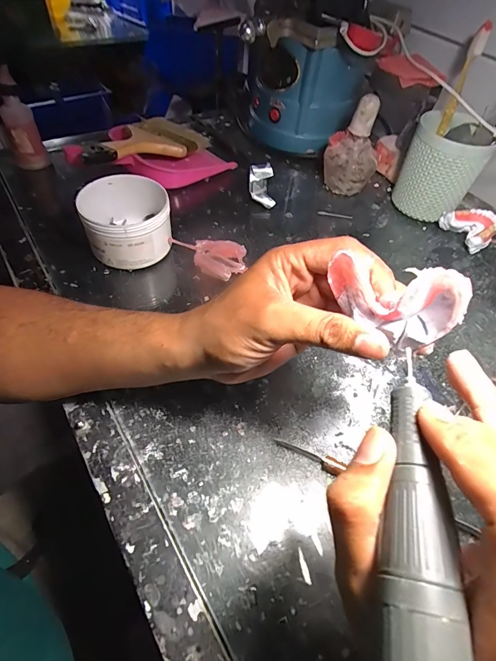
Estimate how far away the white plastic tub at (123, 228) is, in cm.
40.5
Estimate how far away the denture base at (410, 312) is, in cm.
18.1
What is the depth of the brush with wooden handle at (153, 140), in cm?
50.1
